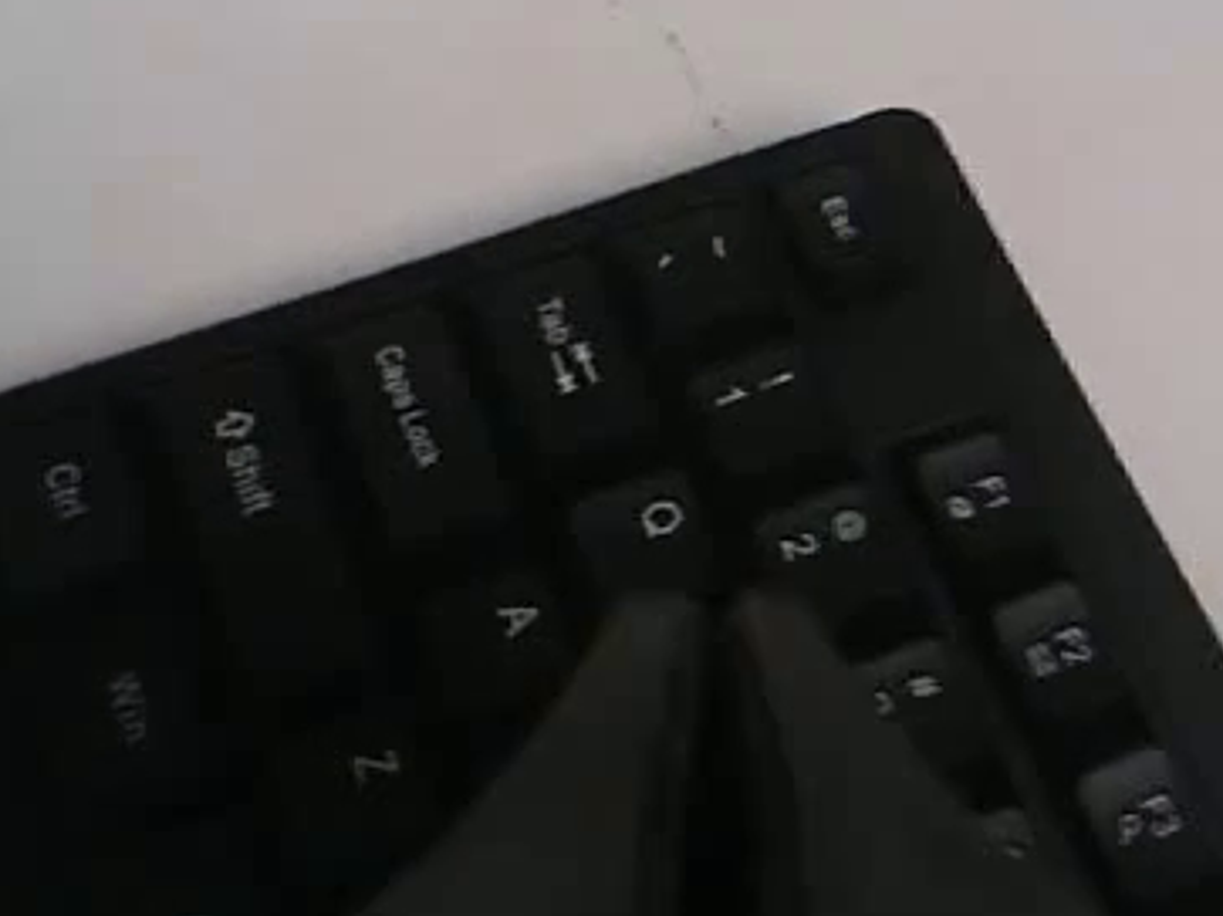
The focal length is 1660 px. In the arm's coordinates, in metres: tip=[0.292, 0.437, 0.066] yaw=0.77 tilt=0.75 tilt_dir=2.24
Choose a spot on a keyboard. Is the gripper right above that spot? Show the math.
Keyboard: pixel (207, 610)
Spot straight below the gripper: (622, 876)
Gap right in the image ≈ -0.047 m
Gap up in the image ≈ 0.025 m
Image right, in the arm's axes = (cos(yaw), sin(yaw)) = (cos(0.77), sin(0.77)) = (0.718, 0.696)
Image up, in the arm's axes = (-sin(yaw), cos(yaw)) = (-0.696, 0.718)
Move = gap right × image right + gap up × image up = -0.047 × (0.718, 0.696) + 0.025 × (-0.696, 0.718) = (-0.051, -0.015) m
Goal = tip + move = (0.292, 0.437) + (-0.051, -0.015) = (0.241, 0.422) m
Distance to move = √((-0.051)² + (-0.015)²) = 0.053 m
Lined up (within 0.02 m)? 0.053 ≥ 0.02, so no
